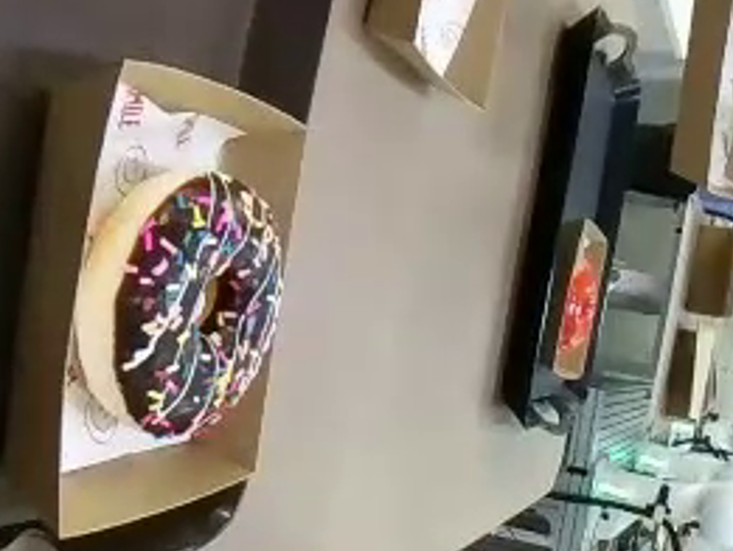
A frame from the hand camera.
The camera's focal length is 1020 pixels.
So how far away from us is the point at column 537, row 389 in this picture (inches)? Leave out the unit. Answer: 37.6
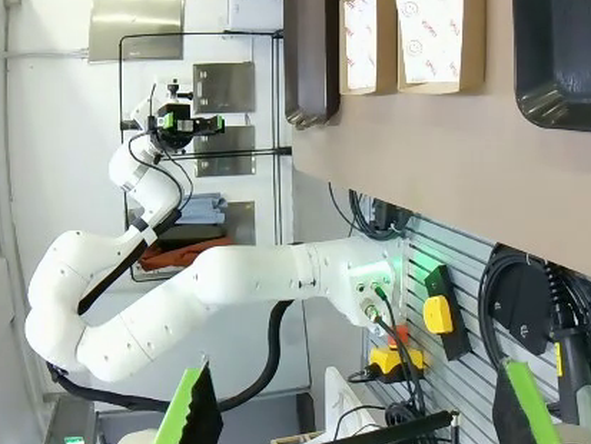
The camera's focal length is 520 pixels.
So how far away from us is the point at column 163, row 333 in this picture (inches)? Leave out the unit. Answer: 35.4
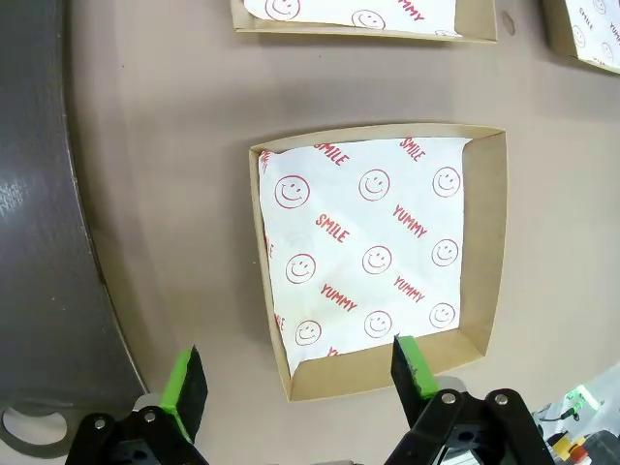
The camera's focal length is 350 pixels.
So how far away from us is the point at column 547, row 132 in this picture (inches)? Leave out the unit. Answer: 8.0
